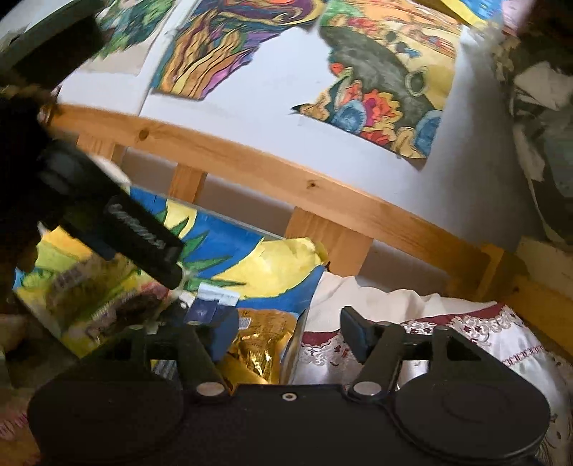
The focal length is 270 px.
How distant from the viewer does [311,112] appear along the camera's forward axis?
15.32 inches

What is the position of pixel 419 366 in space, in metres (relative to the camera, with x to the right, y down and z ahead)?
(0.101, 0.093, 0.178)

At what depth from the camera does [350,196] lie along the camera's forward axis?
343mm

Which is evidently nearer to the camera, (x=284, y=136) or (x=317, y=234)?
(x=317, y=234)

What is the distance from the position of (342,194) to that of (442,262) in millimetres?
181

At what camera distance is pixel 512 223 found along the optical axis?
378 millimetres

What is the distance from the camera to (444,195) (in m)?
0.39

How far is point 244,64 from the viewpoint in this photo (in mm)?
378

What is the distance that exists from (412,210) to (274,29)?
398 millimetres

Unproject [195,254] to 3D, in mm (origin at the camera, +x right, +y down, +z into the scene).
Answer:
(-113, 8, 310)

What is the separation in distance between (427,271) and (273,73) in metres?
0.40

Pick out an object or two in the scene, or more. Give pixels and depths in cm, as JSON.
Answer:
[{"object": "gold packet", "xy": [261, 341], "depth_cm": 20.5}]

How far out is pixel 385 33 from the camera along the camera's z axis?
13.27 inches

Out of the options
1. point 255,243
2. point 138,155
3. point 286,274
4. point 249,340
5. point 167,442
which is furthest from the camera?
point 138,155

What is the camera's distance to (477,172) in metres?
0.37

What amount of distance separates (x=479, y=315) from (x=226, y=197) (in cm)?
35.2

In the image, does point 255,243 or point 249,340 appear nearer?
point 249,340

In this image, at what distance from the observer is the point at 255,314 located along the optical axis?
23.5 cm
